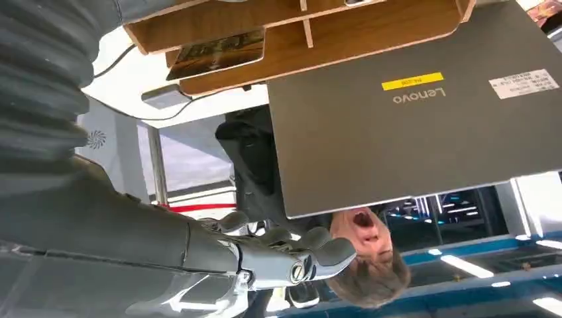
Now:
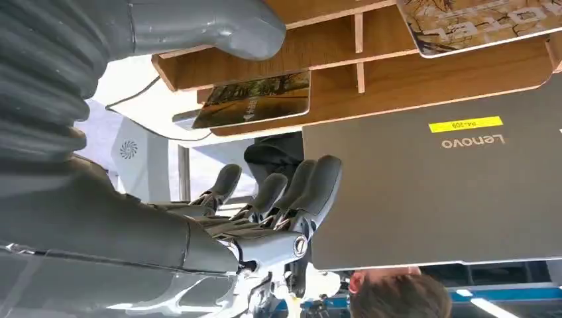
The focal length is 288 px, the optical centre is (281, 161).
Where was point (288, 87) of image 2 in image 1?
[246, 43]
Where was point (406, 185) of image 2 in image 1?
[363, 138]
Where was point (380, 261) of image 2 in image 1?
[344, 203]
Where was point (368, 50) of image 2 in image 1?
[312, 7]
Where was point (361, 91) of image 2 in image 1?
[310, 46]
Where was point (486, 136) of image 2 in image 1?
[430, 90]
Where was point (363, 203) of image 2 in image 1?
[327, 156]
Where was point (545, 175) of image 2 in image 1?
[476, 119]
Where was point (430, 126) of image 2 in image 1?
[382, 84]
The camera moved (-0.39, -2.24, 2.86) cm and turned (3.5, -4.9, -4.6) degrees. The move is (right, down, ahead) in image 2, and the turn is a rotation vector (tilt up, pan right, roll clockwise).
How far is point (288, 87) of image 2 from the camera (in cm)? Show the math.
In image 1: (246, 43)
Lens distortion: small
Without the rotation = (246, 43) rotated by (-3.5, 4.9, 4.6) degrees = (280, 62)
Shift in y = 62 - 87 = -25 px
Pixels from centre = 62 - 161 = -99 px
Depth = (focal length × move down - pixels from centre × move ahead) / shift = (288 × (-2.24) - (-99) × 2.86) / (-25) = (-645.12 - (-283.14)) / (-25) = -361.98 / (-25) = 14.5 cm
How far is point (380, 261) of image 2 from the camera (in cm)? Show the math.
In image 1: (344, 203)
Lens distortion: small
Without the rotation = (344, 203) rotated by (-3.5, 4.9, 4.6) degrees = (367, 228)
Shift in y = 228 - 261 = -33 px
Pixels from centre = 228 - 161 = 67 px
Depth = (focal length × move down - pixels from centre × move ahead) / shift = (288 × (-2.24) - 67 × 2.86) / (-33) = (-645.12 - 191.62) / (-33) = -836.74 / (-33) = 25.4 cm
